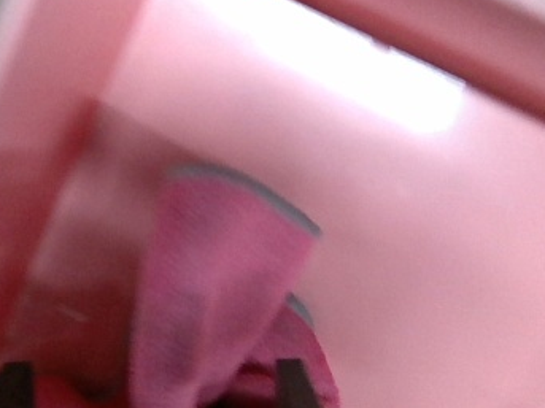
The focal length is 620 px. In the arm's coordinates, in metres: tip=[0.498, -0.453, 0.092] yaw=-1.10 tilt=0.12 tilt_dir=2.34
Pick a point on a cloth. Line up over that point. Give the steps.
Cloth: pixel (208, 332)
Where the gripper would land: (162, 362)
Error right in the picture ≈ 0.013 m
Error up in the picture ≈ 0.005 m
Picture right, in the arm's axes = (cos(yaw), sin(yaw)) = (cos(-1.10), sin(-1.10)) = (0.454, -0.891)
Picture up, in the arm's axes = (-sin(yaw), cos(yaw)) = (0.891, 0.454)
Move = error right * picture right + error up * picture up = 0.013 * (0.454, -0.891) + 0.005 * (0.891, 0.454) = (0.010, -0.009) m
New position = tip + move = (0.498, -0.453) + (0.010, -0.009) = (0.508, -0.462) m
Length of the move = sqrt(0.010^2 + (-0.009)^2) = 0.013 m
Lined up before moving (within 0.02 m)? 0.013 < 0.02, so yes
